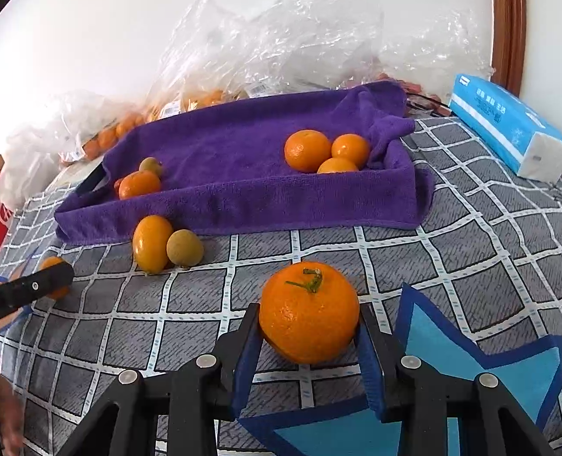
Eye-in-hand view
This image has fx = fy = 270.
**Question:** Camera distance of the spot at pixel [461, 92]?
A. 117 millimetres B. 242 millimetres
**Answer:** B.

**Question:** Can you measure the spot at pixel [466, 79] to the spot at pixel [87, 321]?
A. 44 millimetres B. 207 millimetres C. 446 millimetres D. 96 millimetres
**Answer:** C.

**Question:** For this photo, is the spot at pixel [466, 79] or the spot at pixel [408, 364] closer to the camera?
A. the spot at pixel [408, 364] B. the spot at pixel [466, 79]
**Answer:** A.

